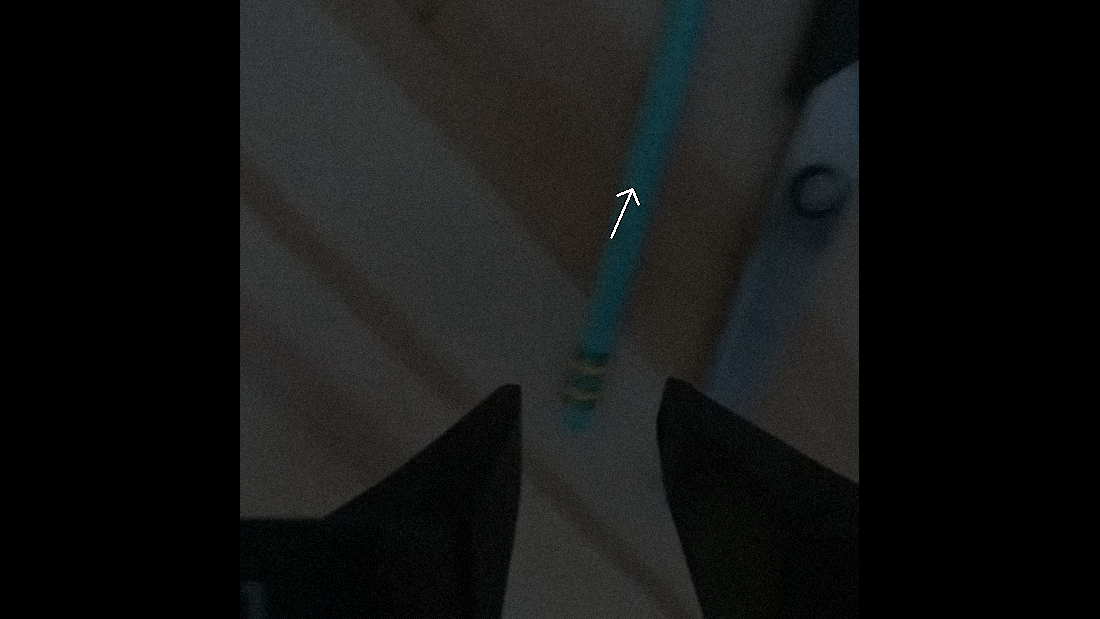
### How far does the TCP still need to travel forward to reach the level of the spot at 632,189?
2 cm more.

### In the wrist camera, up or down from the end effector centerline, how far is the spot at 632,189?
Move 4 cm up.

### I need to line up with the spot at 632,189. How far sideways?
Close to 1 cm right.

